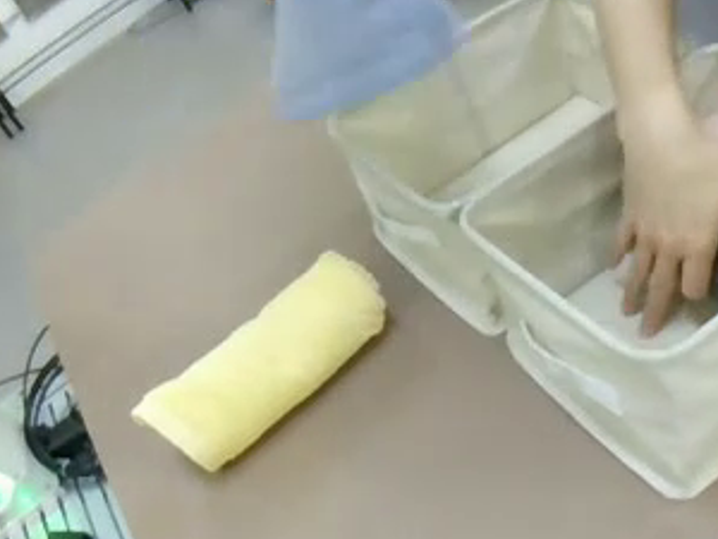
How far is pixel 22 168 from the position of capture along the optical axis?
143.70 inches

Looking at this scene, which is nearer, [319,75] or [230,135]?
[319,75]

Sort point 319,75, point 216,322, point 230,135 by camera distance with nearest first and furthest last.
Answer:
point 319,75
point 216,322
point 230,135

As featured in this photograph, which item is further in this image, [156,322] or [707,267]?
[156,322]

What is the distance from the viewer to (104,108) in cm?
369.8

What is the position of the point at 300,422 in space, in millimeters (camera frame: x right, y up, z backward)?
(-51, -130, -734)

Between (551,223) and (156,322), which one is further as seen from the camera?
(156,322)

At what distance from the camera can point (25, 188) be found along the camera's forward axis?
11.479 ft

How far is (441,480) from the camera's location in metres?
0.63

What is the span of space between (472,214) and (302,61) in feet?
0.57

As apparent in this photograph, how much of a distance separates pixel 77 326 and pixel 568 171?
60.7 cm

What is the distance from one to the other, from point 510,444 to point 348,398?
0.16 metres

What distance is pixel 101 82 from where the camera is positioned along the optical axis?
395.8 centimetres

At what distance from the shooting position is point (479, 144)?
2.888 ft

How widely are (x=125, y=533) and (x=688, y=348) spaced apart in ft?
2.29

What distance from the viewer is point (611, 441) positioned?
1.913 ft

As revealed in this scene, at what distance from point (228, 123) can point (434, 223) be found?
586mm

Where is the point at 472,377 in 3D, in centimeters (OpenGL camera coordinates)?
(9.2, -8.6, -69.3)

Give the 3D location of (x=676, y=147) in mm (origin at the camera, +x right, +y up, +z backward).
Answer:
(213, 88, -561)

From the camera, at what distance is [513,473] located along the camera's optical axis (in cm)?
61.4

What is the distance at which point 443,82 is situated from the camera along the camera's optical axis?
82.6 centimetres

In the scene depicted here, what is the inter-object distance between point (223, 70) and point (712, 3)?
6.145ft

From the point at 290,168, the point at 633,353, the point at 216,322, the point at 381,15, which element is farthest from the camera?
the point at 290,168
